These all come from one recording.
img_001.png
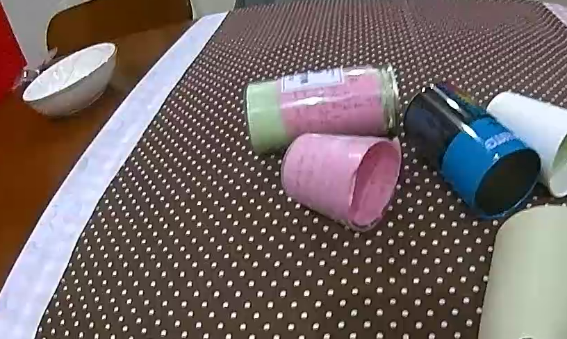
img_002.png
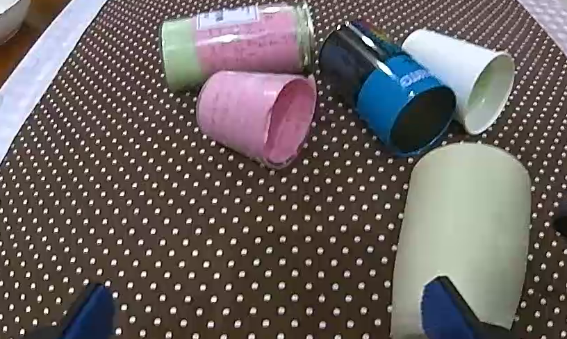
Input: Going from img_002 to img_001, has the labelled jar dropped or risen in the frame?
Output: dropped
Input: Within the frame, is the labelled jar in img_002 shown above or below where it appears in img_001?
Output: above
